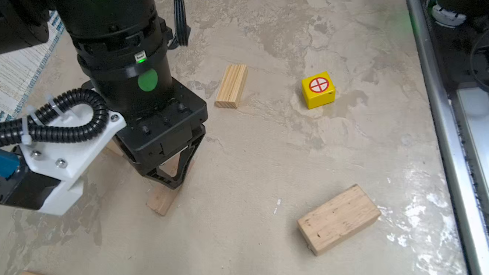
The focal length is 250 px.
### How far does the yellow cube located at <319, 89> lie from the point of view of this shot? A rough figure will do.
11 in

### Is the yellow cube located at <319, 89> more than 2 in in width? True or false?
false

